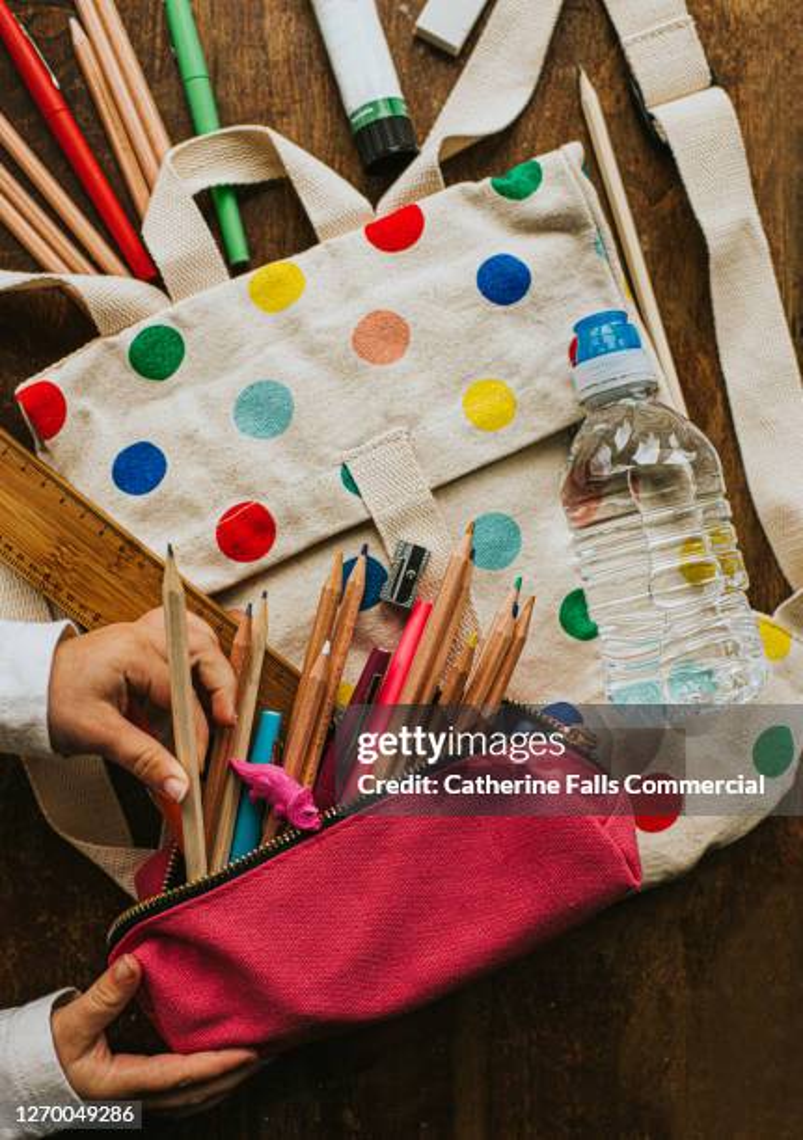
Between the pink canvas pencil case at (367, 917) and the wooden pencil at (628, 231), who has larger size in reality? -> The pink canvas pencil case.
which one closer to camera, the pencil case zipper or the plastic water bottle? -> The pencil case zipper.
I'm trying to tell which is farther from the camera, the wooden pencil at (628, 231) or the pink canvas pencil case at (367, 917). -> The wooden pencil.
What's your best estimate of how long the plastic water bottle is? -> 19.4 cm.
